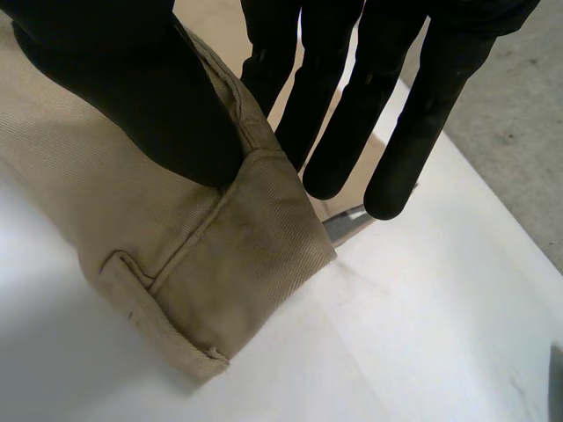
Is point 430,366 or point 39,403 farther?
point 430,366

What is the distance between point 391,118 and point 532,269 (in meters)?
0.306

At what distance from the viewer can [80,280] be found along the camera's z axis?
154 millimetres

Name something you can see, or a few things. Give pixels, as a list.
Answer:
- waistband hem (220, 256)

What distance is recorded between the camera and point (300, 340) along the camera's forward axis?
20.1 cm

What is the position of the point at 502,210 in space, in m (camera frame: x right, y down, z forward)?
(0.385, 0.004, 0.590)

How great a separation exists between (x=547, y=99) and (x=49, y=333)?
69.9cm

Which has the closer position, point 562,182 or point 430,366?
point 430,366

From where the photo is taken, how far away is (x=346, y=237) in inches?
11.03

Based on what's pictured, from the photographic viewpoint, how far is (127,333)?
153 millimetres

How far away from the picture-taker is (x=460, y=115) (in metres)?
0.632

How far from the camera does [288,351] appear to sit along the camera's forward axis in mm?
193

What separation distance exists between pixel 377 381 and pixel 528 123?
55.7 centimetres

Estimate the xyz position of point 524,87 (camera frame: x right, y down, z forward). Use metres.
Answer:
(0.404, -0.198, 0.562)

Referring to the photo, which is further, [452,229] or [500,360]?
[452,229]

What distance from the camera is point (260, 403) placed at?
16.8cm

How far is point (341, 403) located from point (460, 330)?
16.4 centimetres

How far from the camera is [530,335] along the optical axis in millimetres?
375
